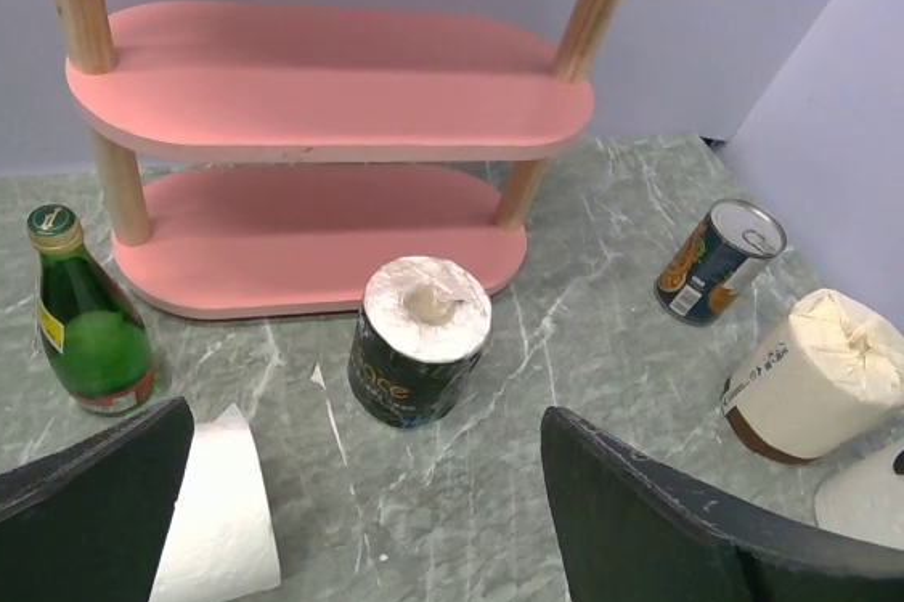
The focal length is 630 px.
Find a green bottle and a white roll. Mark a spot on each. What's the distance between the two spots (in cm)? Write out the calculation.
Green bottle: at (95, 344), depth ≈ 41.7 cm
White roll: at (220, 557), depth ≈ 35.5 cm
Offset across the image ≈ 15.7 cm
Depth offset = 41.7 - 35.5 = 6.2 cm
Straight-line distance = sqrt(offset across the image^2 + depth offset^2) = sqrt(15.7^2 + 6.2^2) = 16.9 cm
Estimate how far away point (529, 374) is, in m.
0.577
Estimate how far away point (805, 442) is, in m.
0.534
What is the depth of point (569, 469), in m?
0.126
